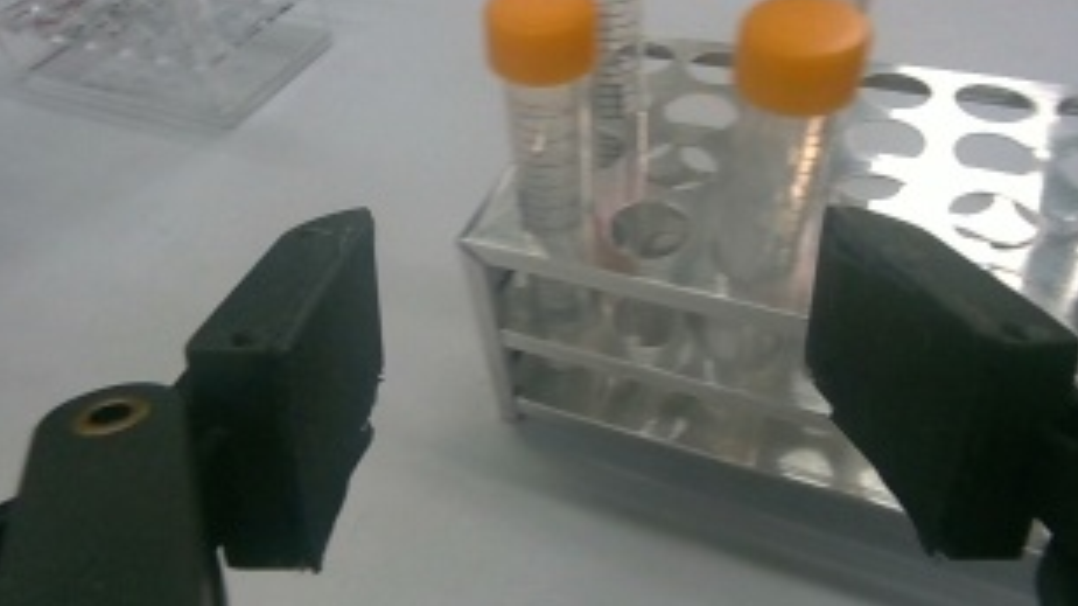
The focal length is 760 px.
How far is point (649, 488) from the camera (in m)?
0.207
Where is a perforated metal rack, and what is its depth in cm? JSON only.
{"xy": [652, 355], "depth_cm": 18.3}
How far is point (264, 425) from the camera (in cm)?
7.1
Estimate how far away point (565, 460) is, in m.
0.216
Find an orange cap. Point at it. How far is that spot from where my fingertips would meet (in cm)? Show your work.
Where the fingertips would meet: pixel (601, 314), depth ≈ 11.2 cm
Orange cap: pixel (803, 33), depth ≈ 11.9 cm
Forward = object depth - fingertip depth = 11.9 - 11.2 = 0.7 cm
Right of the fingertips ≈ 3.2 cm
Down from the fingertips ≈ -4.4 cm
Total distance = √(forward² + right² + down²) = √(0.7² + 3.2² + (-4.4)²) = 5.5 cm
